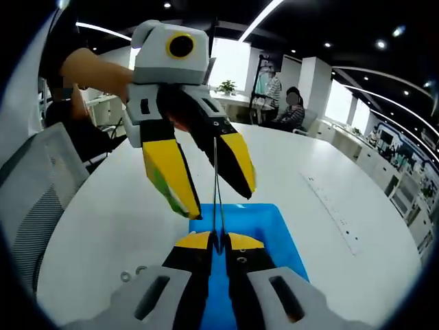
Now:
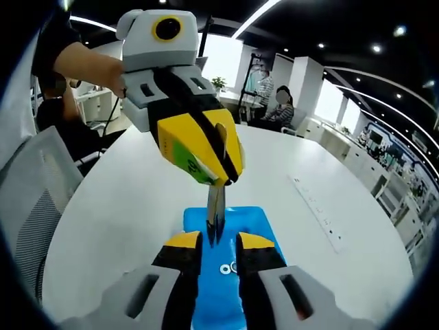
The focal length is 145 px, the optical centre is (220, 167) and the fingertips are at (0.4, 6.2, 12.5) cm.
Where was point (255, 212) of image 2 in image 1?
[269, 210]
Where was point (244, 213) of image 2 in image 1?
[257, 210]
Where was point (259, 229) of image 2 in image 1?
[275, 227]
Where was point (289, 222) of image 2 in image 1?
[305, 221]
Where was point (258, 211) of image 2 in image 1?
[273, 209]
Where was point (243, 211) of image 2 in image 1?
[255, 208]
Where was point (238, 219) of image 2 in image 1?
[251, 217]
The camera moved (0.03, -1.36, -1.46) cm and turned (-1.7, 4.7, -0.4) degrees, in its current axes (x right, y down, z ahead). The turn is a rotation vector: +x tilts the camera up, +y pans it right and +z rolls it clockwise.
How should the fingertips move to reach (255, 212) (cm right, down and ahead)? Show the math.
Match in image 1: (269, 210)
Lens distortion: small
Corrected for the turn = (269, 210) rotated by (1.7, -4.7, 0.4) degrees = (255, 205)
Parallax in y = 205 - 212 = -7 px, too small to triangulate
Depth by eye ≈ 21.8 cm
Right of the camera ≈ 5.6 cm
Down from the camera ≈ 7.1 cm
Offset = (right, down, depth) - fingertips = (5.6, 7.1, 21.8) - (0.4, 6.2, 12.5) = (5.2, 0.9, 9.3) cm
Between the fingers? no
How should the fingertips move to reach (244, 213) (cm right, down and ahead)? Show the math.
Match in image 1: (257, 210)
Lens distortion: small
Corrected for the turn = (257, 210) rotated by (1.7, -4.7, 0.4) degrees = (244, 205)
Parallax in y = 205 - 213 = -8 px, too small to triangulate
Depth by eye ≈ 21.8 cm
Right of the camera ≈ 3.8 cm
Down from the camera ≈ 7.1 cm
Offset = (right, down, depth) - fingertips = (3.8, 7.1, 21.8) - (0.4, 6.2, 12.5) = (3.4, 0.9, 9.3) cm
Between the fingers? no
